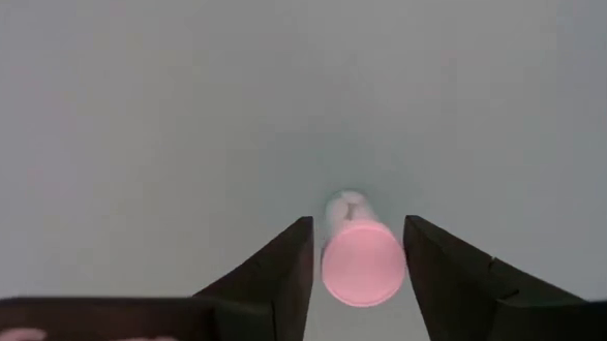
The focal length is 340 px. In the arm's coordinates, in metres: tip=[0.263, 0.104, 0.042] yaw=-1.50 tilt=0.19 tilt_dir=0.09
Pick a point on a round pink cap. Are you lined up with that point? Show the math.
Round pink cap: at (362, 255)
Where the gripper would land: (358, 228)
Offset right in the image ≈ 0.001 m
Offset up in the image ≈ -0.003 m
Image right, in the arm's axes = (cos(yaw), sin(yaw)) = (cos(-1.50), sin(-1.50)) = (0.071, -0.997)
Image up, in the arm's axes = (-sin(yaw), cos(yaw)) = (0.997, 0.071)
Move = offset right × image right + offset up × image up = 0.001 × (0.071, -0.997) + (-0.003) × (0.997, 0.071) = (-0.003, -0.001) m
Target = tip + move = (0.263, 0.104) + (-0.003, -0.001) = (0.260, 0.103) m
Length of the move = √((-0.003)² + (-0.001)²) = 0.003 m
Lined up (within 0.02 m)? 0.003 < 0.02, so yes
